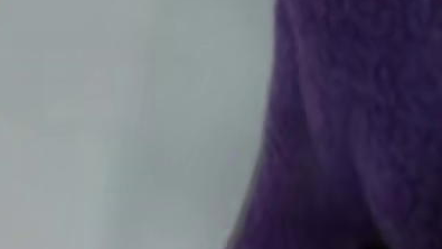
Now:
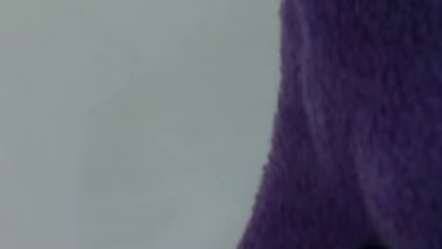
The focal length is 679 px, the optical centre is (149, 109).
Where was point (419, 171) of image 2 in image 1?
moved
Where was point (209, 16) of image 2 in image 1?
out of view
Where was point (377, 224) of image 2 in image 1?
on the gripper
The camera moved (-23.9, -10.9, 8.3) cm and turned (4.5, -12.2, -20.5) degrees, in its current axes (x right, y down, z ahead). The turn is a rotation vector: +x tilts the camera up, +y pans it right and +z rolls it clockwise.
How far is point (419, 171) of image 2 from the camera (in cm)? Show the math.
Match in image 1: it moved, so can't triangulate
Depth by eye: about 10.2 cm
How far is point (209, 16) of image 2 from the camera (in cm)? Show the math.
Match in image 1: out of view, so can't triangulate
Depth by eye: about 18.2 cm
